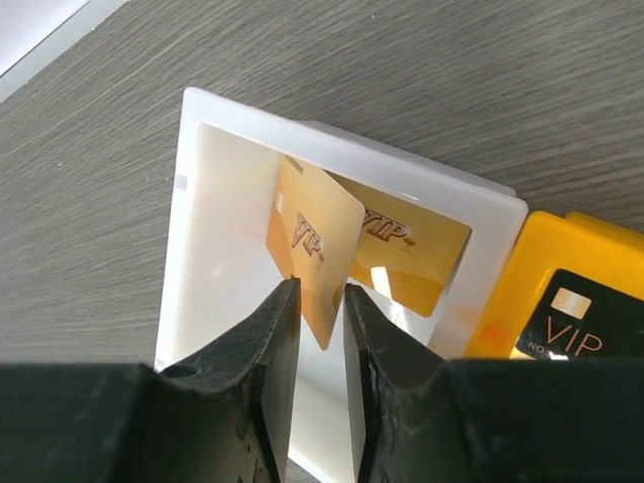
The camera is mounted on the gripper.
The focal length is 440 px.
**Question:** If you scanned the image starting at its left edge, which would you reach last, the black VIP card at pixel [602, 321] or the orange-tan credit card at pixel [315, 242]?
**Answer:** The black VIP card

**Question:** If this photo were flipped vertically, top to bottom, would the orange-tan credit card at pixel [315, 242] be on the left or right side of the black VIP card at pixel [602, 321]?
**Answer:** Left

